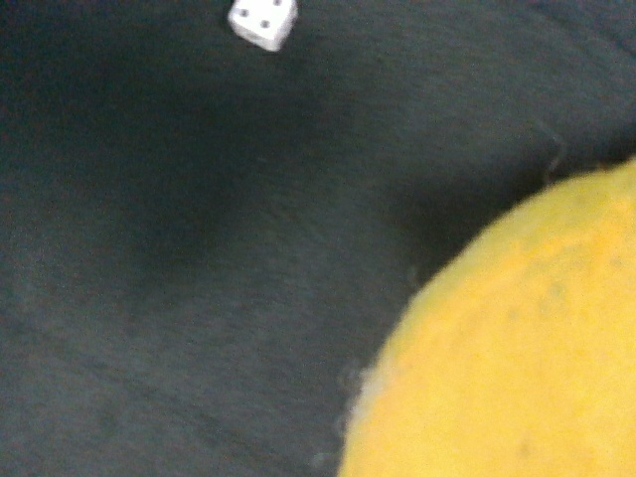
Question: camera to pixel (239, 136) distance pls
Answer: approx. 22.3 cm

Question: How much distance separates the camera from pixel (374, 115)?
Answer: approx. 22.2 cm

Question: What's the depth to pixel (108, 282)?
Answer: approx. 22.4 cm

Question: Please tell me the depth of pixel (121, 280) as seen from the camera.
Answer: approx. 22.4 cm

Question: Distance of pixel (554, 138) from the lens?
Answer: approx. 22.0 cm

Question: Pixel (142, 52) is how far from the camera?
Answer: approx. 22.5 cm

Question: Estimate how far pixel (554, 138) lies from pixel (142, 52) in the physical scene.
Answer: approx. 15.4 cm

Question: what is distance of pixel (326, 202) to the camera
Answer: approx. 22.2 cm

